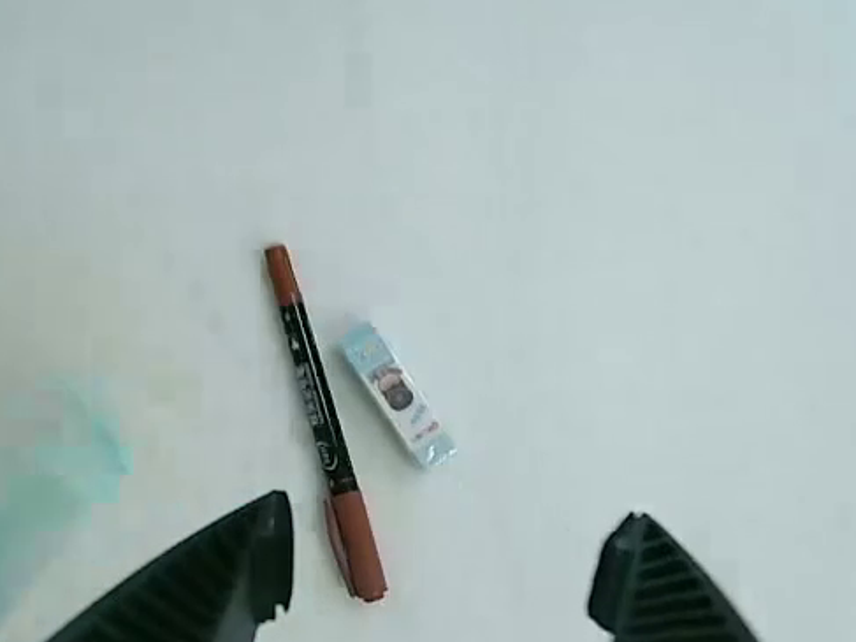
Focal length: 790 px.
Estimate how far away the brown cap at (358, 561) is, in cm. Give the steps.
Actual size ≈ 3.8 cm
Opposite edges: (340, 495), (369, 601)
Size in the image = sqrt((369 - 340)^2 + (601 - 495)^2) = 110 px
Distance = focal length * actual size / size in the image = 790 * 3.8 / 110 = 27.3 cm
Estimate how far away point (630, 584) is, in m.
0.106
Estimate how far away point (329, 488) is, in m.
0.285
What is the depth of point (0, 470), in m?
0.284
